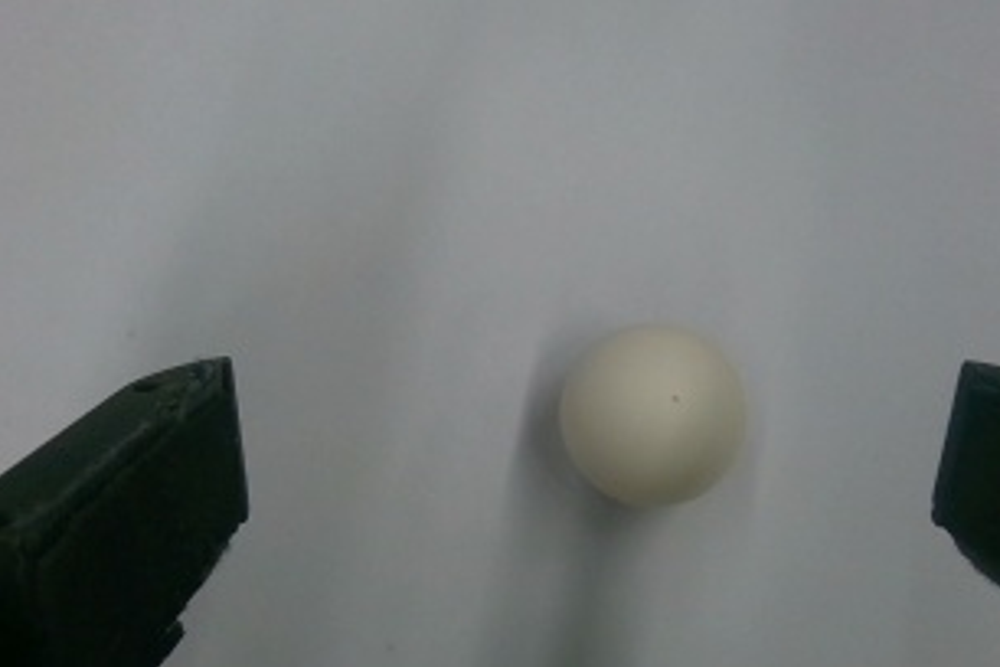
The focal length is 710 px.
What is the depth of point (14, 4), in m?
0.213
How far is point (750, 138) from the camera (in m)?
0.194
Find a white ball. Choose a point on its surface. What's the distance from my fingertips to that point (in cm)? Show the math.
Where the fingertips would meet: pixel (590, 377), depth ≈ 11.2 cm
White ball: pixel (655, 407), depth ≈ 13.6 cm
Forward = object depth - fingertip depth = 13.6 - 11.2 = 2.4 cm
Right of the fingertips ≈ 1.5 cm
Down from the fingertips ≈ 0.7 cm
Total distance = √(forward² + right² + down²) = √(2.4² + 1.5² + 0.7²) = 2.9 cm
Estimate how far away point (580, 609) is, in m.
0.161
